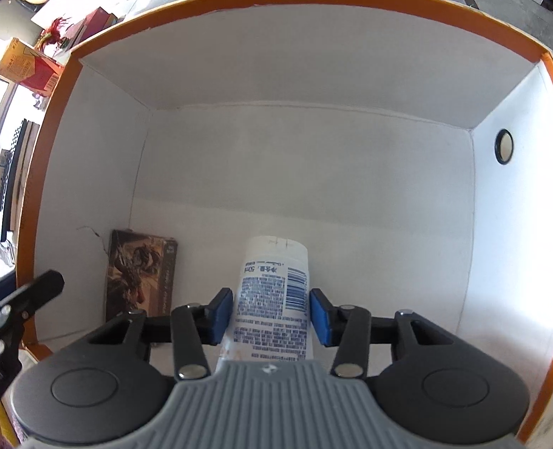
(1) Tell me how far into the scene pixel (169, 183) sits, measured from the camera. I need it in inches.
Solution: 8.7 in
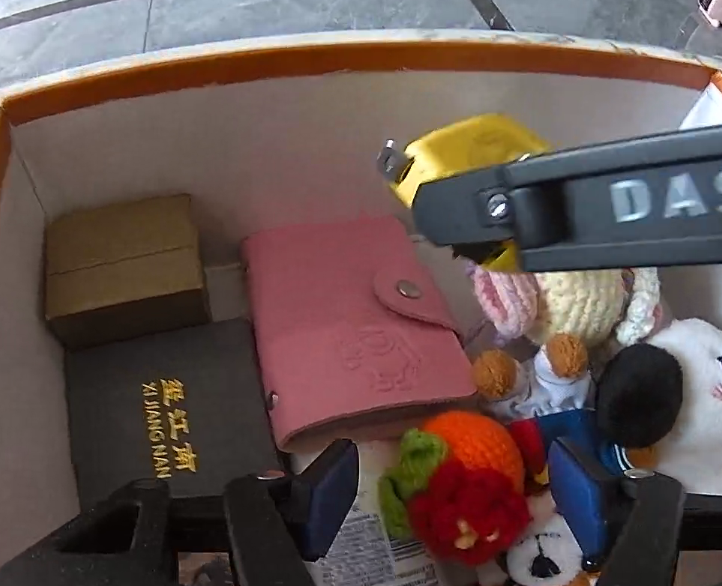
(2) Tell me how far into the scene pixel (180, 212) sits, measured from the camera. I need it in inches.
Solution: 7.7 in
